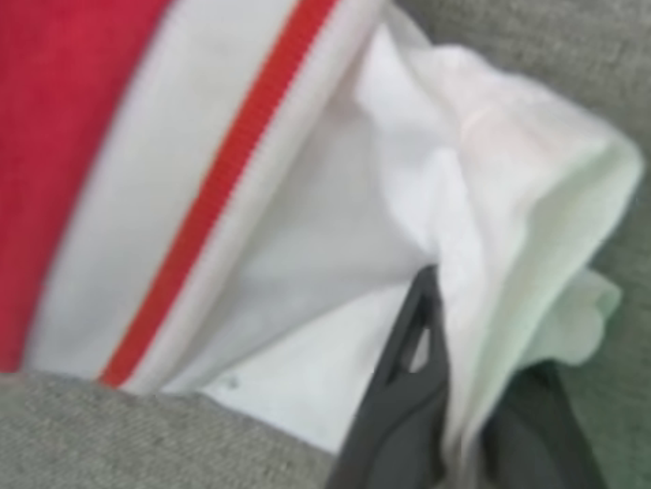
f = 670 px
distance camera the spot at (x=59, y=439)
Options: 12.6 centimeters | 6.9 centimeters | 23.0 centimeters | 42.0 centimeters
12.6 centimeters
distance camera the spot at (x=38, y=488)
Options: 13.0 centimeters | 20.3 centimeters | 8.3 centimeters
13.0 centimeters
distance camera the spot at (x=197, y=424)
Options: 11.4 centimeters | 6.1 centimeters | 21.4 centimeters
11.4 centimeters
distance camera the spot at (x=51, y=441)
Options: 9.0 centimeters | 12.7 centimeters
12.7 centimeters
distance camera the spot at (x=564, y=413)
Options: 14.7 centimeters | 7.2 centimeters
7.2 centimeters
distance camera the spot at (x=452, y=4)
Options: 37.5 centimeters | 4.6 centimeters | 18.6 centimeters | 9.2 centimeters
9.2 centimeters
